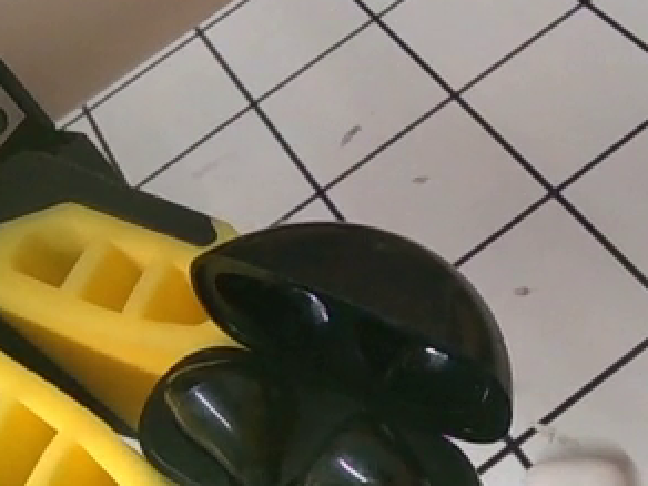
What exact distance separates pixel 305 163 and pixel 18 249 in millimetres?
409

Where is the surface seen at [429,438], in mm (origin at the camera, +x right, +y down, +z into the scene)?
(14, 25, 111)

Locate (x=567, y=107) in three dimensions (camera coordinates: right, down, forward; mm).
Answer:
(139, -77, 489)

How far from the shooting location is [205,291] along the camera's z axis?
4.82 inches

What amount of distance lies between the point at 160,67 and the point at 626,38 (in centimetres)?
33.3

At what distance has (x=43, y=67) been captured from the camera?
2.313 feet

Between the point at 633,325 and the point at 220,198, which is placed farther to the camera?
the point at 220,198

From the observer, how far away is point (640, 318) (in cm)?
40.6

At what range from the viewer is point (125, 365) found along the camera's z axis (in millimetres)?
133

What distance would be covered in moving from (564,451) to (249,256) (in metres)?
0.311

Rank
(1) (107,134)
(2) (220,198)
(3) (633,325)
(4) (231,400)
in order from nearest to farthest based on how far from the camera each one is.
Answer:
(4) (231,400) < (3) (633,325) < (2) (220,198) < (1) (107,134)

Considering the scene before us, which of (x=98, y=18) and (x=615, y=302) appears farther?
(x=98, y=18)

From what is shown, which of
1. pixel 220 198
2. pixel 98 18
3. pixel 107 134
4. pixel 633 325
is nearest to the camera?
pixel 633 325

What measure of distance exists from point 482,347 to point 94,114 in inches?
23.17

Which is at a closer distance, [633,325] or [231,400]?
[231,400]

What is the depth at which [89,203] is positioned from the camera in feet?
0.476

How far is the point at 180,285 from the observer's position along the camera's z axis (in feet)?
0.454

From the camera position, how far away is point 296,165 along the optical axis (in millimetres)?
547

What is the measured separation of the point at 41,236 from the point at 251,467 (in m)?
0.056

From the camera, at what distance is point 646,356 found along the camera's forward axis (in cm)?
39.5

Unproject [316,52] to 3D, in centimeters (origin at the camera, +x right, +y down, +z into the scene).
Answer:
(-0.4, -12.9, 59.6)

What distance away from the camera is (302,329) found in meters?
0.115

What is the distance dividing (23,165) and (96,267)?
24 millimetres
